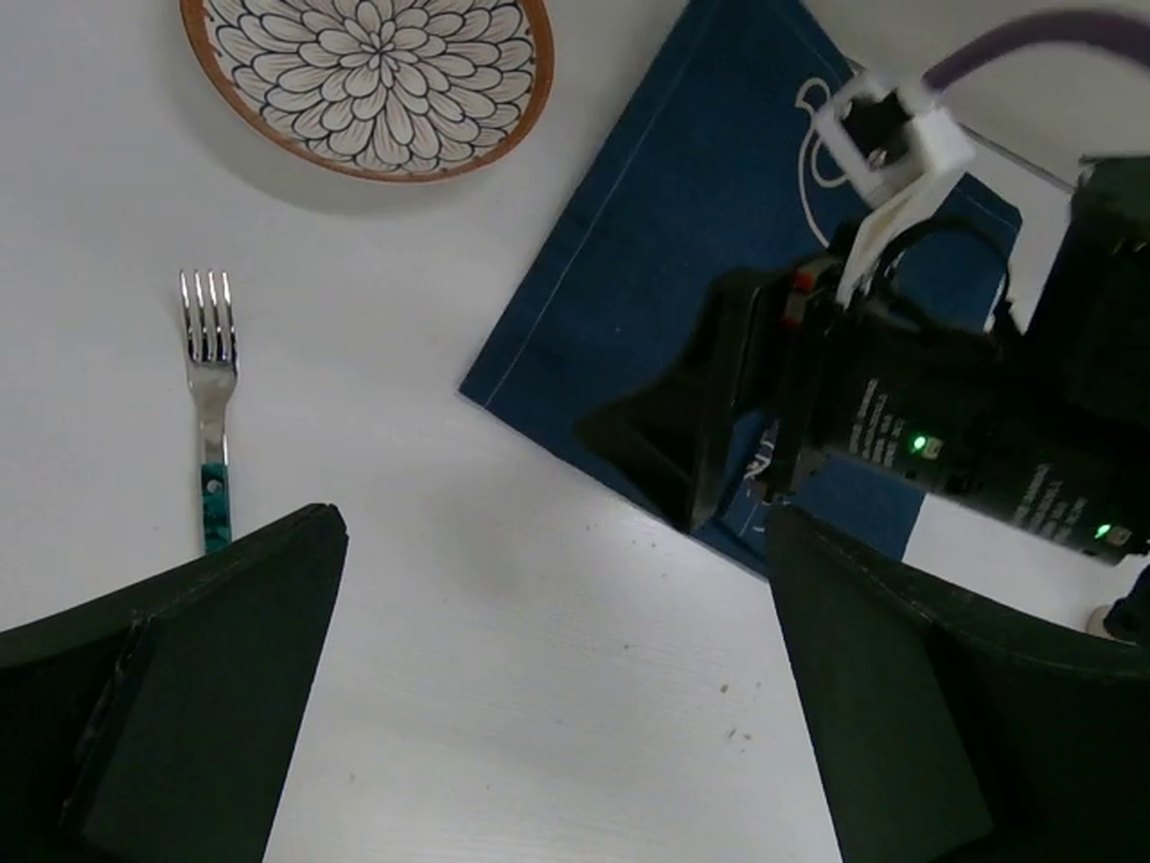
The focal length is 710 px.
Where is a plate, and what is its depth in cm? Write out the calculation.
Position in the image: (392, 90)
Endpoints: (220, 90), (548, 90)
Apparent size = 548 - 220 = 328 px
Actual size ~ 18.3 cm
Depth = focal length * actual size / apparent size = 710 * 18.3 / 328 = 39.6 cm
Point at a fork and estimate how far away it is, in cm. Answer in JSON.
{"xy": [212, 373], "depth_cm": 36.6}
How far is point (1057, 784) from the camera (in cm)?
6.1
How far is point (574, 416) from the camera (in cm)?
42.8
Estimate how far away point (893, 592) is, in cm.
9.3
